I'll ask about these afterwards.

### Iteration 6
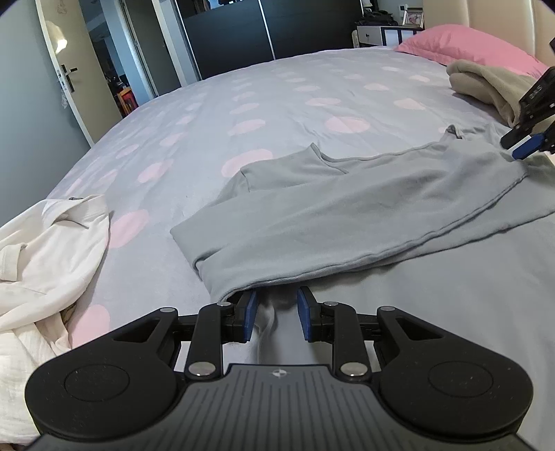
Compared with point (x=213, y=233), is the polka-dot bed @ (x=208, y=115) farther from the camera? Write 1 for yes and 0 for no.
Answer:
1

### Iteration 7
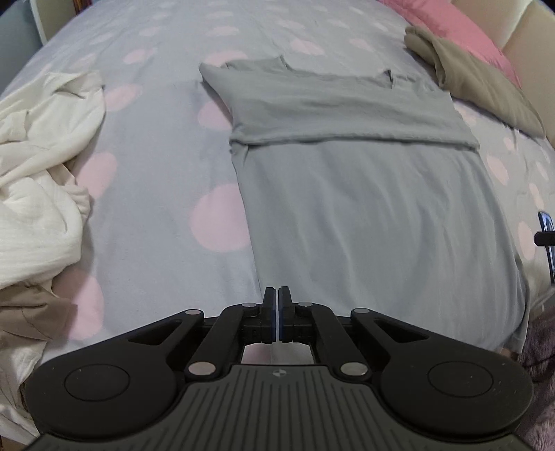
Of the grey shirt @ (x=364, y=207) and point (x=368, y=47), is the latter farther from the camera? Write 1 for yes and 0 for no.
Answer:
1

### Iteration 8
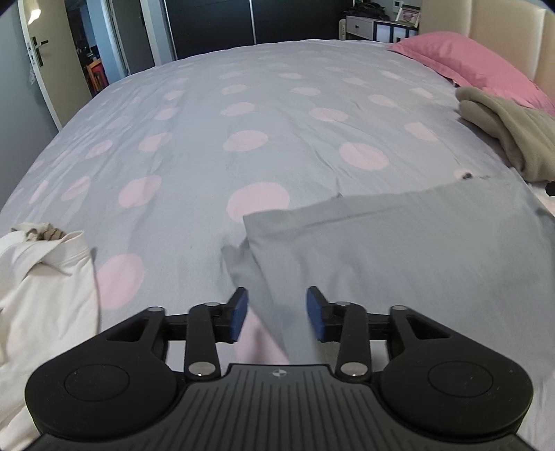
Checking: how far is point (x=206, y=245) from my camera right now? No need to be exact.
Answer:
~26cm
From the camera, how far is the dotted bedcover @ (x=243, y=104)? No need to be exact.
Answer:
~49cm
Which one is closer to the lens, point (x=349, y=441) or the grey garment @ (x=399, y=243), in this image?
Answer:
Point (x=349, y=441)

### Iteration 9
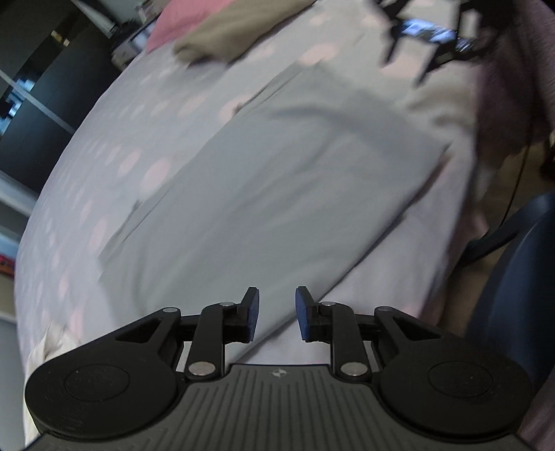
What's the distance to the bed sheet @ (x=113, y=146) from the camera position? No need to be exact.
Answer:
~54cm
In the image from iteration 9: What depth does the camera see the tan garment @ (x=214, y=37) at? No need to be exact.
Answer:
~43cm
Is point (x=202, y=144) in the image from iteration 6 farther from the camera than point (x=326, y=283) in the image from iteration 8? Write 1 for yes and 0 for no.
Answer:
1
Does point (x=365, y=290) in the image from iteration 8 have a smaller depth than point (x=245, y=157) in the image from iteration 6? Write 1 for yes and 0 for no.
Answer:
1
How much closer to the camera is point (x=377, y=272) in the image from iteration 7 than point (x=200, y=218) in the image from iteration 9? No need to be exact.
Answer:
4cm
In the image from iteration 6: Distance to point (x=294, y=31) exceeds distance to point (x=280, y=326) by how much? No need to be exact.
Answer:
~162cm
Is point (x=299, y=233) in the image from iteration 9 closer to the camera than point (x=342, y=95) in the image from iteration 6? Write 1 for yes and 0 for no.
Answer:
1
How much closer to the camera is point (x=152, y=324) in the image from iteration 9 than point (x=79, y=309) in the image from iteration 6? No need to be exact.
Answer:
13cm
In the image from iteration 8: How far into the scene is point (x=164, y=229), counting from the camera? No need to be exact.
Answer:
~28cm
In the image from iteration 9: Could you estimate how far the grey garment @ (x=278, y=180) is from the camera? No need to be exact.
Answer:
~27cm
